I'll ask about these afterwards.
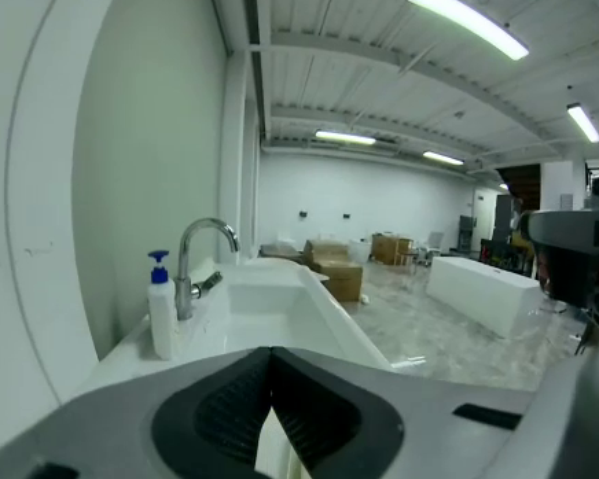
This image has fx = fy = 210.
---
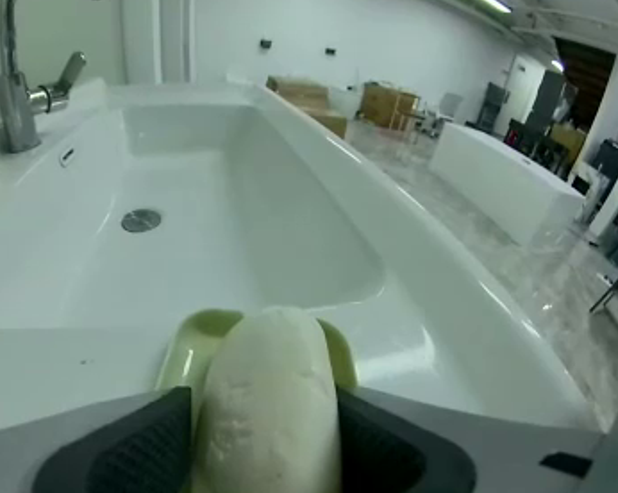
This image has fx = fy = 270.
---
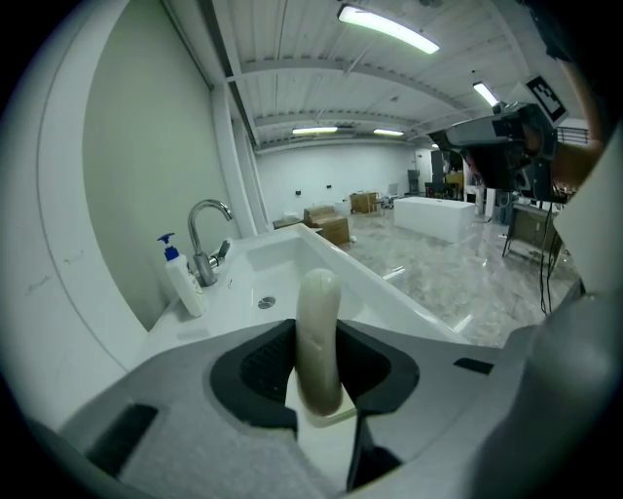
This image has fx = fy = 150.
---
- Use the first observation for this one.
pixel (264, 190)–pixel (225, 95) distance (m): 3.4
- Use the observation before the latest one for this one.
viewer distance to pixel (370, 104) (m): 4.5
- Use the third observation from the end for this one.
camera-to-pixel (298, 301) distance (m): 0.8
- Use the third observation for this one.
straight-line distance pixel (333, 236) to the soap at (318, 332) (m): 2.7
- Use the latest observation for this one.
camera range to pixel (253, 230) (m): 1.8
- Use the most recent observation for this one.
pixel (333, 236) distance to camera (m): 2.7
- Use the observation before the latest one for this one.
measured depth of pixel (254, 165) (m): 0.5
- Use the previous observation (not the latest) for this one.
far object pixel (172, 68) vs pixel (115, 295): pixel (172, 68)
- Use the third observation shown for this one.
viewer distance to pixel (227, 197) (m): 1.5
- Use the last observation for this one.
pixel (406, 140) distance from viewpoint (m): 4.3
